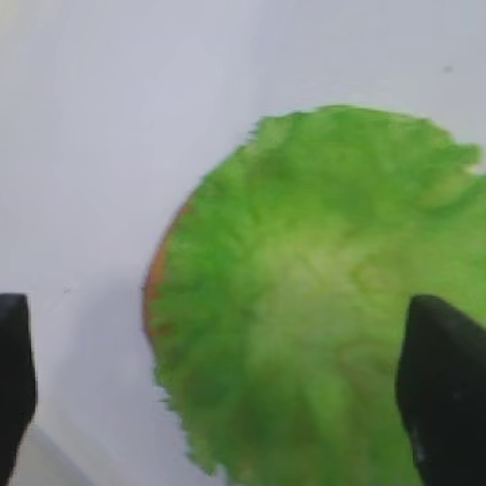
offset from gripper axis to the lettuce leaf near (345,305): right: 3.7 centimeters and down: 2.7 centimeters
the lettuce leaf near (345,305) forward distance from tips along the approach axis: 6.1 centimeters
